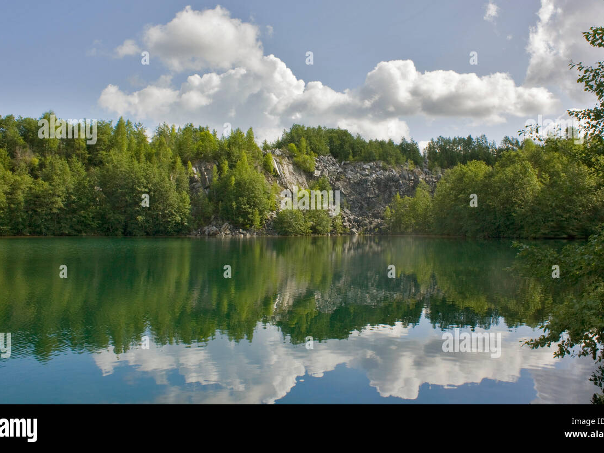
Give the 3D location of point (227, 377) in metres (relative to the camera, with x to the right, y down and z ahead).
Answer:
(-1.82, 3.71, 11.06)

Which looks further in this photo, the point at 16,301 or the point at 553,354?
the point at 16,301

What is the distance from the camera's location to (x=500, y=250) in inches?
2106

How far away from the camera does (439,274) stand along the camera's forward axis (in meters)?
31.7

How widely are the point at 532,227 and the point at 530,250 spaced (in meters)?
67.6

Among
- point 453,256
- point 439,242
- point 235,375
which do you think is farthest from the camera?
point 439,242

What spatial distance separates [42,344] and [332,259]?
33789 mm

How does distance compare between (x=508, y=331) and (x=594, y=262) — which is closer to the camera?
(x=594, y=262)

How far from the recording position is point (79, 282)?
25.7 metres

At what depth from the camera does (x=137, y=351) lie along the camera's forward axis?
13154mm

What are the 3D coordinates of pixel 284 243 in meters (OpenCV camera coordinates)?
(-3.02, 2.95, 79.44)

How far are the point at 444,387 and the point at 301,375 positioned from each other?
3.47 metres

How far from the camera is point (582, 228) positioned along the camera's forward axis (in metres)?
67.2

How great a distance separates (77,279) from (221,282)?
8.50 m

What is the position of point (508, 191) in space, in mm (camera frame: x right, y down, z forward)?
(35636, -5992, 76852)

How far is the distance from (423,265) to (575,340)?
91.8 feet

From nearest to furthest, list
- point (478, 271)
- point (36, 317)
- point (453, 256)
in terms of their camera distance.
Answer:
point (36, 317) → point (478, 271) → point (453, 256)

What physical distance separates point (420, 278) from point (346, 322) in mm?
14074

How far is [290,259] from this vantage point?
44779 mm

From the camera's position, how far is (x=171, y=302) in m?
20.6

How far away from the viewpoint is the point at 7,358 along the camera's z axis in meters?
12.4
